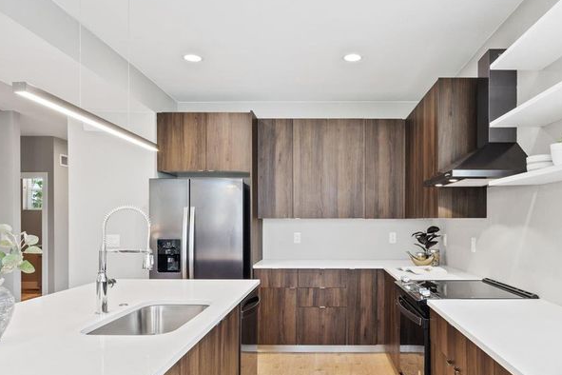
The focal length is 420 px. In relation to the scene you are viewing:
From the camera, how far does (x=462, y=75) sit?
352 cm

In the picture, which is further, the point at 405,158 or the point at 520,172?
the point at 405,158

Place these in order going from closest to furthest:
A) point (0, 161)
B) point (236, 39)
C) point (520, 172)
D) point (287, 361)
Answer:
1. point (520, 172)
2. point (236, 39)
3. point (287, 361)
4. point (0, 161)

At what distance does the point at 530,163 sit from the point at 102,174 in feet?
12.5

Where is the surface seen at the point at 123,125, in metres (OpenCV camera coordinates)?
(-1.53, -0.59, 4.39)

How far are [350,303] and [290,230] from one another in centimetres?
112

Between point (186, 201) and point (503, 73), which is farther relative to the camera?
point (186, 201)

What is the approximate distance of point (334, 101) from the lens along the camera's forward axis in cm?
468

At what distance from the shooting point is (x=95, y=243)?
14.1 ft

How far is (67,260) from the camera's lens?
772 centimetres

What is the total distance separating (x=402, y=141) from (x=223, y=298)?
282 centimetres

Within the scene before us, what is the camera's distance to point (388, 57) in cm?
338

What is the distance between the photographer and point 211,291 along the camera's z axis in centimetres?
245

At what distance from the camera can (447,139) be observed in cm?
298

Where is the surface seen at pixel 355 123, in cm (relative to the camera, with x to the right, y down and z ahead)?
(79, -66, 438)

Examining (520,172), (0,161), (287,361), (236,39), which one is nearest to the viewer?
(520,172)

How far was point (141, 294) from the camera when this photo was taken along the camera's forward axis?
2.39m

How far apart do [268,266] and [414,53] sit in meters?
2.31

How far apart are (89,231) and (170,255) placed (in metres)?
0.94

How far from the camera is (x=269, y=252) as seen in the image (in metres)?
4.73

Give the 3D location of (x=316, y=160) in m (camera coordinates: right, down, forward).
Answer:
(0.38, -0.27, 4.39)

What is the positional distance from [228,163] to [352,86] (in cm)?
142

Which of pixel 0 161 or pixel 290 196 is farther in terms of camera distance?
pixel 0 161
